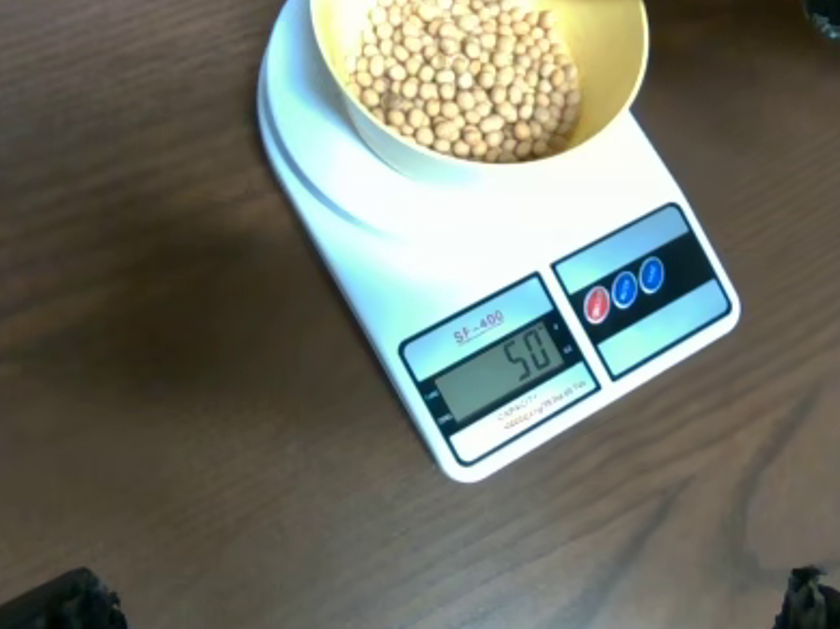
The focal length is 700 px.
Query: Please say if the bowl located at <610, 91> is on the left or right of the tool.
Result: right
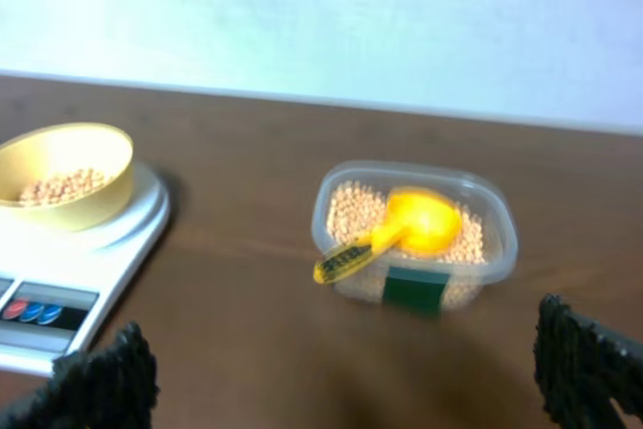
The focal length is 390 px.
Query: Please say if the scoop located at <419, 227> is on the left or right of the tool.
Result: right
